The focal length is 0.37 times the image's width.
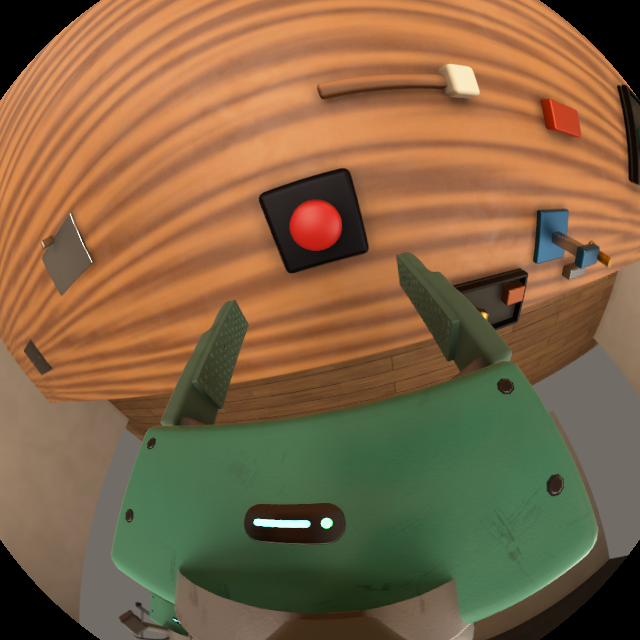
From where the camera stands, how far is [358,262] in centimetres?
27.6

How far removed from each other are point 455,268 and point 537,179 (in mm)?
208

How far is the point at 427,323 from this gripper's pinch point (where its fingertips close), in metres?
0.070

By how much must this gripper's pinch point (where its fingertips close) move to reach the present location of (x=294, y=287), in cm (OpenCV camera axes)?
(-3.0, -2.3, 14.9)

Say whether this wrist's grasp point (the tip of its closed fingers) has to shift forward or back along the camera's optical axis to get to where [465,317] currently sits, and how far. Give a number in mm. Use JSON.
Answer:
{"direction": "back", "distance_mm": 72}

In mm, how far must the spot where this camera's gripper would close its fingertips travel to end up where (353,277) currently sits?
154

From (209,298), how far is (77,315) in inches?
14.15

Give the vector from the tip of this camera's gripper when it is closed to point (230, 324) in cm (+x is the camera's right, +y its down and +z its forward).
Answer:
(-5.1, 2.1, -1.4)

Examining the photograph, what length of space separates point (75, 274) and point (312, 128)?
1.471 ft

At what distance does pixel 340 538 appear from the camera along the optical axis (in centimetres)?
2.6

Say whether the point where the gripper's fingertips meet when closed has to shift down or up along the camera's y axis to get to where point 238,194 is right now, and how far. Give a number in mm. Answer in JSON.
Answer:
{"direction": "up", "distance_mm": 121}

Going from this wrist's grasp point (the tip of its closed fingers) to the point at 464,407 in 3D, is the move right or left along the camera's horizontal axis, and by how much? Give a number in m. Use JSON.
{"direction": "right", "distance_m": 0.031}

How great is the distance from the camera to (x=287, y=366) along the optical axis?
377 millimetres

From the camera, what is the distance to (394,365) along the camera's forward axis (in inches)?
57.42

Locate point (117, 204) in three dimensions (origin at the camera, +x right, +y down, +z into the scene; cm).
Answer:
(-27.5, -15.7, 20.5)

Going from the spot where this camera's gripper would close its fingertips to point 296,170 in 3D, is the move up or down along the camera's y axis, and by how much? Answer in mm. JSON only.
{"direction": "up", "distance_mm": 140}

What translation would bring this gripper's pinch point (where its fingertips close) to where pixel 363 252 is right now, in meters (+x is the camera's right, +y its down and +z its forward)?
(0.050, -0.057, 0.104)

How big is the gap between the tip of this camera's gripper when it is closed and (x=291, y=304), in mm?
168

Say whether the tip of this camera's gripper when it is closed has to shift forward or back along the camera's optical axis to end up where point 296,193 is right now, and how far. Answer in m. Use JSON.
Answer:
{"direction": "forward", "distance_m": 0.065}

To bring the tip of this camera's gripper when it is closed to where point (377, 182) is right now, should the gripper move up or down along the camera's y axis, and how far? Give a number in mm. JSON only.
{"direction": "up", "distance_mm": 132}
